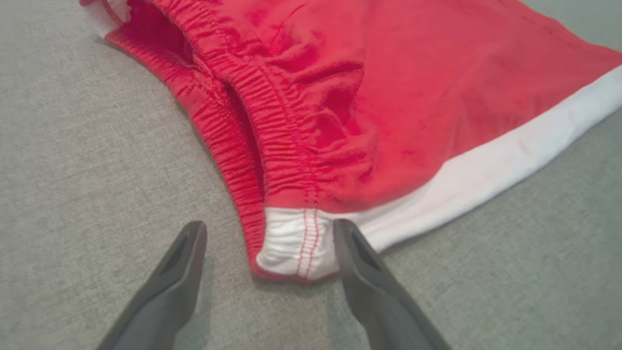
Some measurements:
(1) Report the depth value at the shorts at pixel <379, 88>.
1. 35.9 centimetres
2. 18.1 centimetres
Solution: 2.
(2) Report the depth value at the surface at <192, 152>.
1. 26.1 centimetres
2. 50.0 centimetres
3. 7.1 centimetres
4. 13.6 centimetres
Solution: 4.
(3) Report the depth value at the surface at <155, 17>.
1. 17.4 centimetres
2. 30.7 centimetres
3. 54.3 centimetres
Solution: 1.
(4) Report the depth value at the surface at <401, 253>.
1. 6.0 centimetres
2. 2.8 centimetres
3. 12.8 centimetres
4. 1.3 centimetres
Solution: 3.
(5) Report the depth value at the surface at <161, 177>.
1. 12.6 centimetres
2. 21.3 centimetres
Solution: 1.
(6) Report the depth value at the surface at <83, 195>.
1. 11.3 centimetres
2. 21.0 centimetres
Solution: 1.
